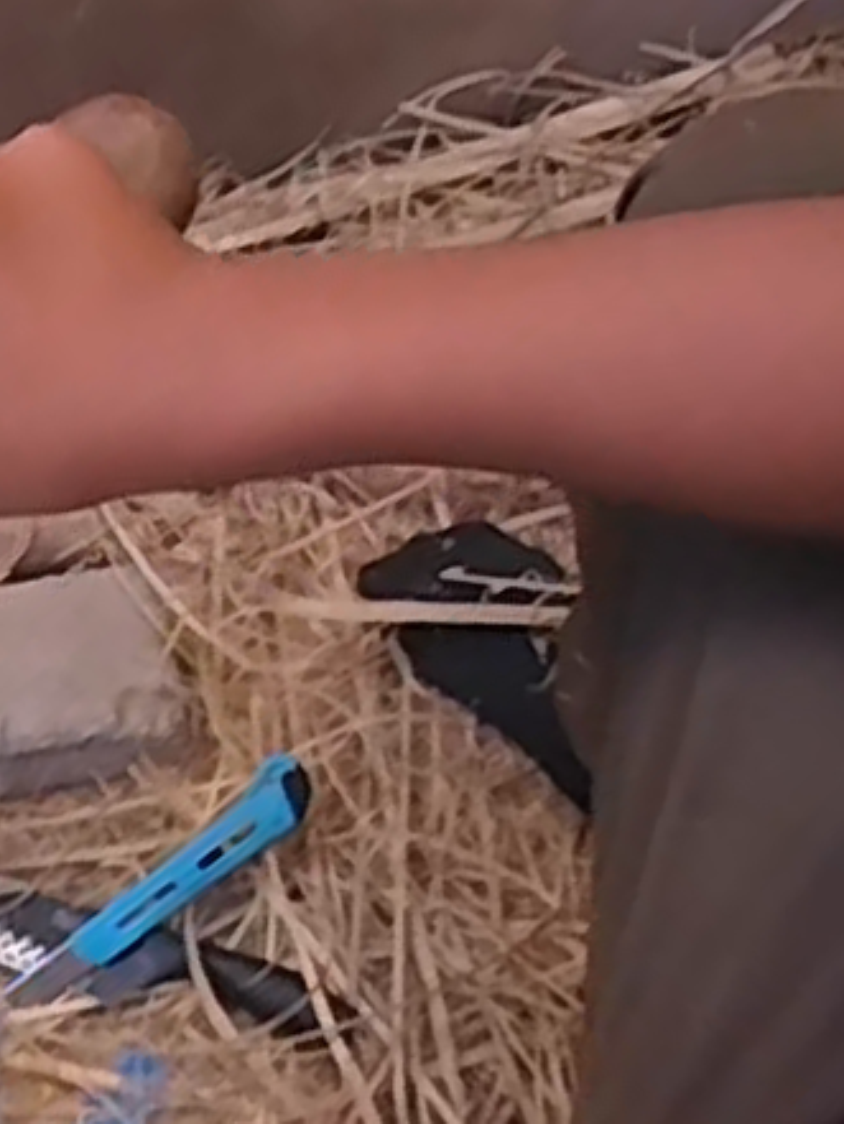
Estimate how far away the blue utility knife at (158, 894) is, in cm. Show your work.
Edge pixels: (21, 1006), (300, 762)
Real size across the view ≈ 18.8 cm
Size in pixels = √((300 - 21)² + (1006 - 762)²) = 371 px
Focal length ≈ 1580 px
Distance = focal length · real size / size in pixels = 1580 · 18.8 / 371 = 80.1 cm
